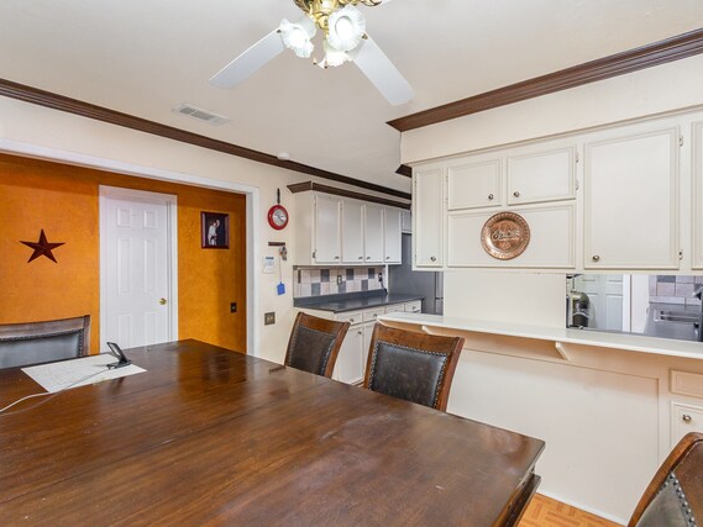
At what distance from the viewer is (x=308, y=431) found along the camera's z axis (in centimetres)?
110

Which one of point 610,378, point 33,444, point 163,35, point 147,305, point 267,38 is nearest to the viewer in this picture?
point 33,444

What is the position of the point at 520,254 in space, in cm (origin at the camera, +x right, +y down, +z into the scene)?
(101, -5, 218)

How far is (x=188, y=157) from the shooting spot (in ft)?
9.48

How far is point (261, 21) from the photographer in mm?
1489

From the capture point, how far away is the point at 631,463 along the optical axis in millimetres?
1815

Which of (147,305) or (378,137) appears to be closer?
(378,137)

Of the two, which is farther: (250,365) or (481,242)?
(481,242)

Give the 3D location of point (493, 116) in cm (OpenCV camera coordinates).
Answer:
(86, -89, 220)

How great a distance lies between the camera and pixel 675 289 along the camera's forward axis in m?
2.41

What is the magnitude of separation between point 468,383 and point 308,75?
2060 mm

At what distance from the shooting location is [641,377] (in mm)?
1800

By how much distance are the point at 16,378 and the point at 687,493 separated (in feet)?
7.27

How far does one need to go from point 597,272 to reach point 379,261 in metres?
2.81

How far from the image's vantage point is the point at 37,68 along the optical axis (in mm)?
1860

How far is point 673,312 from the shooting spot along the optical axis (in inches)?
96.8

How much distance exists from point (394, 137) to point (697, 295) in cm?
228

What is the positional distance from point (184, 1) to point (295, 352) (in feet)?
5.37

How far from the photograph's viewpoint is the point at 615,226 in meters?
1.88

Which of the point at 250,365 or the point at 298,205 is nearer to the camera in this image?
the point at 250,365

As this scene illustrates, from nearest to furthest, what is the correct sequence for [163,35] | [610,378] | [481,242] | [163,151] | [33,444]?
[33,444]
[163,35]
[610,378]
[481,242]
[163,151]

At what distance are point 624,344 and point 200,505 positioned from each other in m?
1.87

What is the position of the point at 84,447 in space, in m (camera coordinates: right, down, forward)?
(-0.73, 0.50, 0.99)
